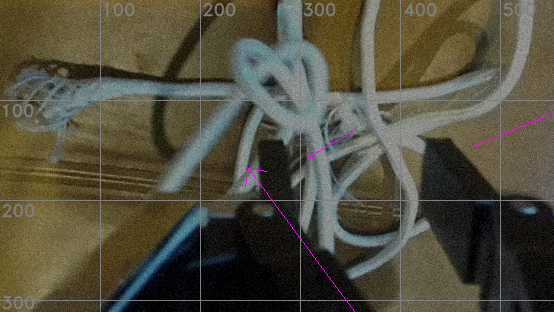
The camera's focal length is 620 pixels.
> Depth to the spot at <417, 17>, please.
About 12 inches from the camera.
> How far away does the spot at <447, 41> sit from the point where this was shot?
12 inches.
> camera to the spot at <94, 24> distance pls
Close to 11 inches.
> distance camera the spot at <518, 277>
I'd estimate 4 inches.
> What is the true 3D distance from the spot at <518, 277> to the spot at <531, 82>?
Straight line: 10 inches.
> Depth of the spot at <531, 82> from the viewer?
Approximately 13 inches.
